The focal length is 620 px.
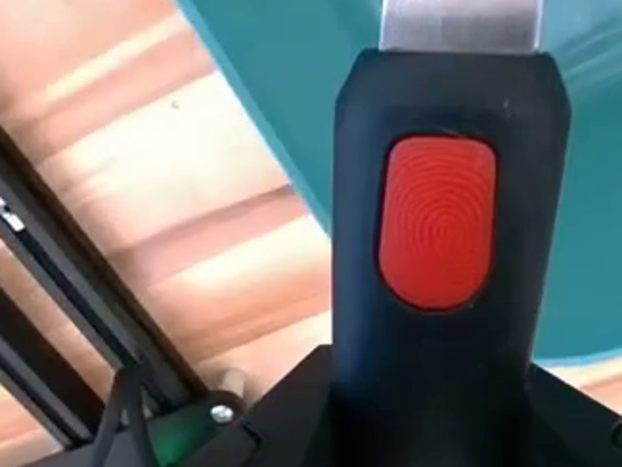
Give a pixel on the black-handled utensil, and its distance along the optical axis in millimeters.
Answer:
(450, 284), 69 millimeters

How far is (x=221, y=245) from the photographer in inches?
10.68

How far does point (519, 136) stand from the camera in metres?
0.063

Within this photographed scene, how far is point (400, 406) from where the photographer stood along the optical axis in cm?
7.5

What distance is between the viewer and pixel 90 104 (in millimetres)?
250

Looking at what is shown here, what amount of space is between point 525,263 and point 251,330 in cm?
23.1

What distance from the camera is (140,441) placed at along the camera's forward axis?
27.2 centimetres

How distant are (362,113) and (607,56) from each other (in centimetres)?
18.8

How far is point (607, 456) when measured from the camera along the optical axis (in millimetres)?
61

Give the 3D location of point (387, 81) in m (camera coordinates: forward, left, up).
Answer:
(0.067, -0.008, 0.016)

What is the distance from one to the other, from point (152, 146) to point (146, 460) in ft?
0.443

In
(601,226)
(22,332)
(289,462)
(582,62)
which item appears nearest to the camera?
(289,462)

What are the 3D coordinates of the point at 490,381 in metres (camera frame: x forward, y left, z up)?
(0.073, -0.022, -0.018)

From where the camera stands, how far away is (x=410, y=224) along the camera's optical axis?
0.222 ft

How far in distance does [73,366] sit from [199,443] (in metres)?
0.075

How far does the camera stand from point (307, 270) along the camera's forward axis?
27.3 centimetres

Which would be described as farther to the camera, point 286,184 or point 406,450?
point 286,184

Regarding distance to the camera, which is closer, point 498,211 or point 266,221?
point 498,211
